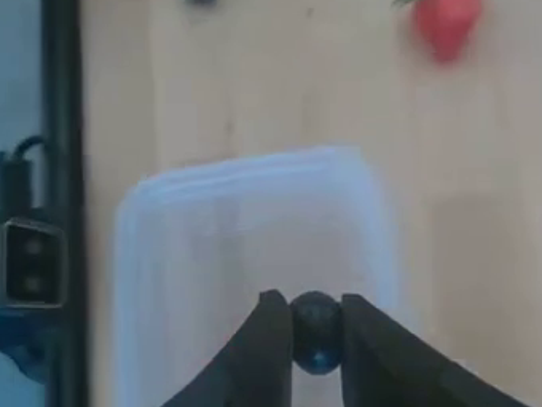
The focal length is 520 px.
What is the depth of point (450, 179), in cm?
24.9
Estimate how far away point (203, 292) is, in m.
0.27
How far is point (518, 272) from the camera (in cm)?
23.5
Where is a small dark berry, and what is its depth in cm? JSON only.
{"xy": [316, 342], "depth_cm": 10.4}
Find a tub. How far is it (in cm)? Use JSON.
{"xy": [243, 270], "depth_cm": 27.0}
